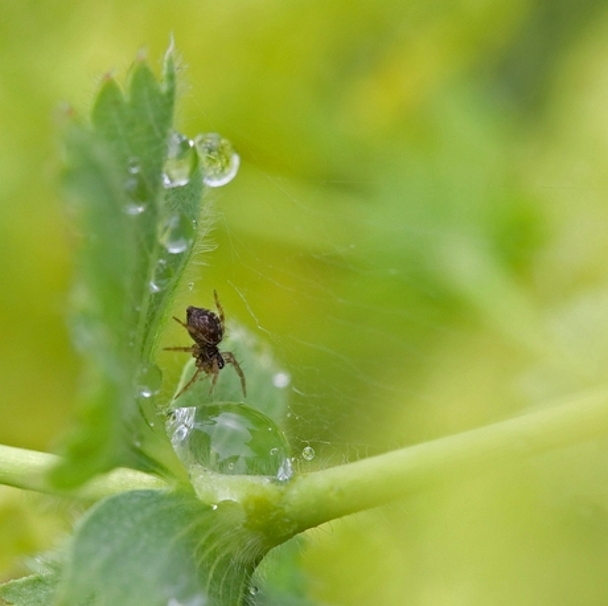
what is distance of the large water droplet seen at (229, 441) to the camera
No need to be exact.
2 inches
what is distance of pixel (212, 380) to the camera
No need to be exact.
2 inches
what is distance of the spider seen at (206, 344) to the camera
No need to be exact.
2 inches
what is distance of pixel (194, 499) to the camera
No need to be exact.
2 inches
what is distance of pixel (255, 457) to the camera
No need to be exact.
2 inches
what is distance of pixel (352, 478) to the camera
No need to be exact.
2 inches
